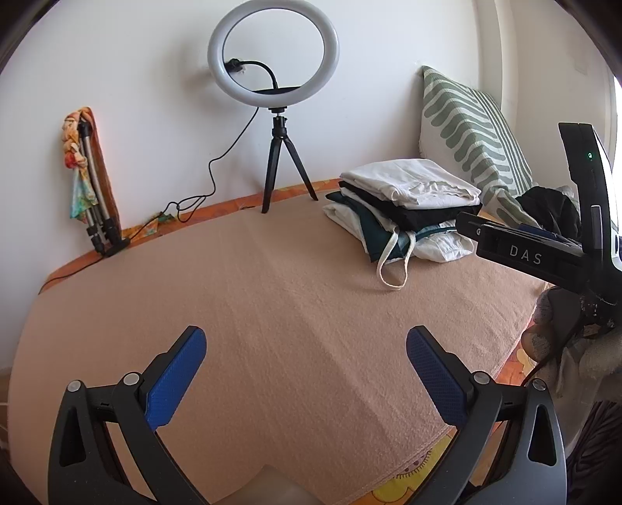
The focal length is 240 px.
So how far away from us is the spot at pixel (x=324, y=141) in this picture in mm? 599 mm.
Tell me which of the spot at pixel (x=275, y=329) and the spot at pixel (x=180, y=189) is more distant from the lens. The spot at pixel (x=180, y=189).
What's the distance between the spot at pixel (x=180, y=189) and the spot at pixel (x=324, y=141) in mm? 394 mm.
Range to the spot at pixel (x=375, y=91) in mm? 564 mm.
